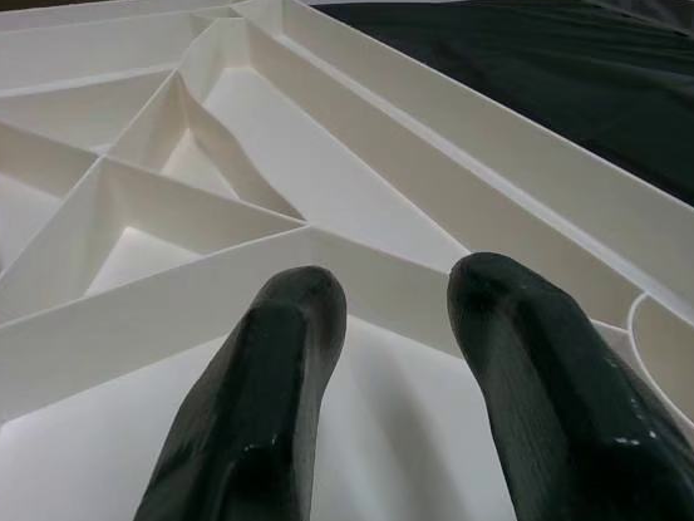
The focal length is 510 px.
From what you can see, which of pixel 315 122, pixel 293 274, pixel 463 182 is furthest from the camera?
pixel 315 122

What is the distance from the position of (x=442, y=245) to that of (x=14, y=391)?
13.5 cm

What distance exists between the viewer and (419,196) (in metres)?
0.209

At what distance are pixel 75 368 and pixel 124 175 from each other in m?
0.080

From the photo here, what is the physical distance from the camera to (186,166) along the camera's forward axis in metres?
0.223

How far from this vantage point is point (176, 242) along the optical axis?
184mm

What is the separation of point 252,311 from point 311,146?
187 millimetres

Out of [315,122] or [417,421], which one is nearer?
[417,421]

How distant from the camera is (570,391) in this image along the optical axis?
0.198 ft

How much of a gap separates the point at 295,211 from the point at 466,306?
10.3cm

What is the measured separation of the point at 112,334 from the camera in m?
0.136

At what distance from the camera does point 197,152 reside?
9.36 inches

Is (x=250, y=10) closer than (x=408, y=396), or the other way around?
(x=408, y=396)

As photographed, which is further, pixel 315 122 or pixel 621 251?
pixel 315 122

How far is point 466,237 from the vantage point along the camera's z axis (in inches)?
7.37

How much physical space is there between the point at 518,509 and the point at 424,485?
0.047 meters

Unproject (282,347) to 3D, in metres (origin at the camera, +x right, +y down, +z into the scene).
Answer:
(-0.008, 0.011, 0.067)

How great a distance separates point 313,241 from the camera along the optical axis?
0.519 ft

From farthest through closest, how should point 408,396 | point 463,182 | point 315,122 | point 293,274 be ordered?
point 315,122 → point 463,182 → point 408,396 → point 293,274

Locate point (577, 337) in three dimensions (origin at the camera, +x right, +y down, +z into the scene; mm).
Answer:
(30, 10, 66)

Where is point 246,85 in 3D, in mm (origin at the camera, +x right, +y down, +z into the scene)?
(-59, -103, 302)

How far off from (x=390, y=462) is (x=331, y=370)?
3.7 centimetres

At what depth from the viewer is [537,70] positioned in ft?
1.350
